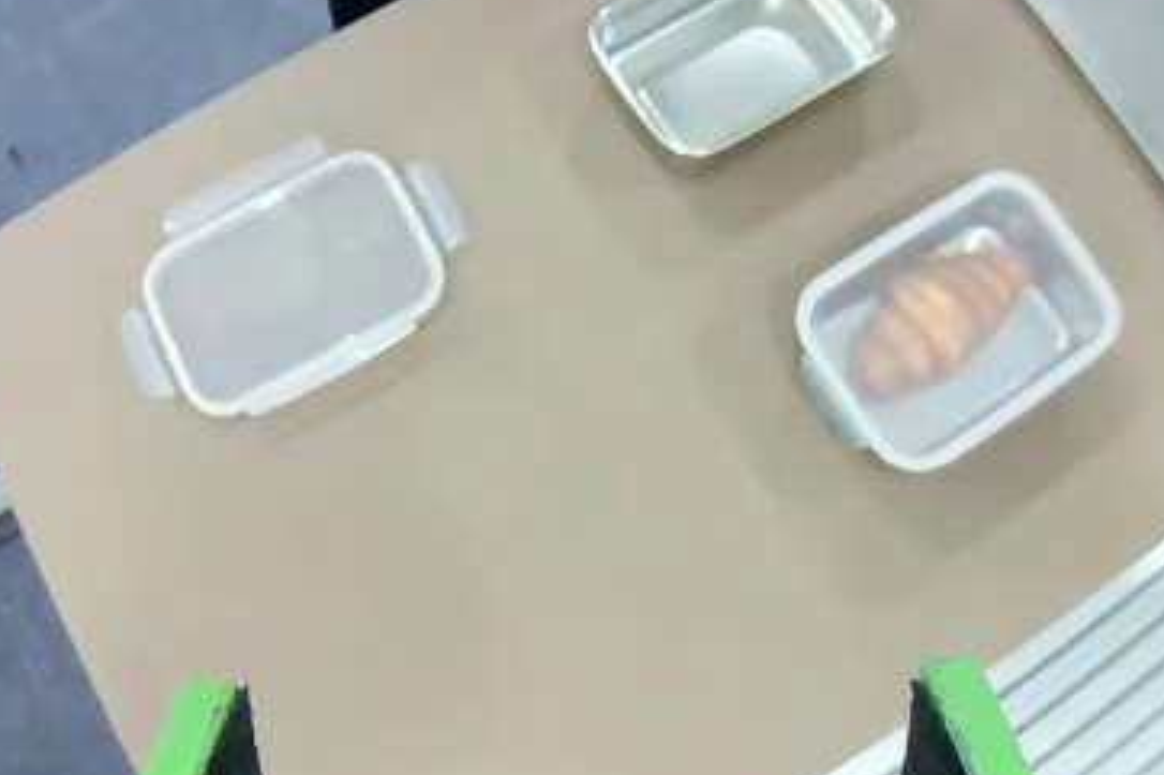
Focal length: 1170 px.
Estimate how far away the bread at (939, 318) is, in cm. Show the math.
Actual span ≈ 6.6 cm
Endpoints: (911, 271), (965, 362)
Span in the image = √((965 − 911)² + (362 − 271)²) = 106 px
Distance from the camera = focal length × actual span ÷ span in the image = 1170 × 6.6 ÷ 106 = 72.8 cm
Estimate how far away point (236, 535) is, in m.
0.711
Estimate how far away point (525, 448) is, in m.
0.722
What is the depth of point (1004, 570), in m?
0.699
